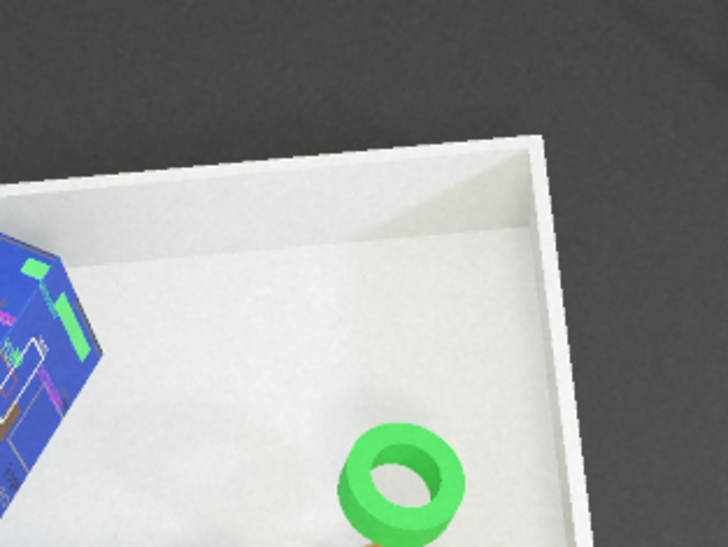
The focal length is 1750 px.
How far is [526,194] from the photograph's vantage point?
2.916ft

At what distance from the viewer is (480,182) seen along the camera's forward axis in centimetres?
87.7

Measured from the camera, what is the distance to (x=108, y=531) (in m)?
0.846

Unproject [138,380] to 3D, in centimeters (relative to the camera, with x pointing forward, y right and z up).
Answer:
(88.8, -11.5, -5.5)

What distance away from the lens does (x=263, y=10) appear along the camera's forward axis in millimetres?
1008

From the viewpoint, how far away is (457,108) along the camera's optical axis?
3.154 ft

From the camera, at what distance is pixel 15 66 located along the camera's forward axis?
100.3 cm

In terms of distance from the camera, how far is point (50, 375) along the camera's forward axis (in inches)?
33.40

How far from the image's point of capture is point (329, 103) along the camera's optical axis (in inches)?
38.20

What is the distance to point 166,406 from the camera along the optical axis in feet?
2.884
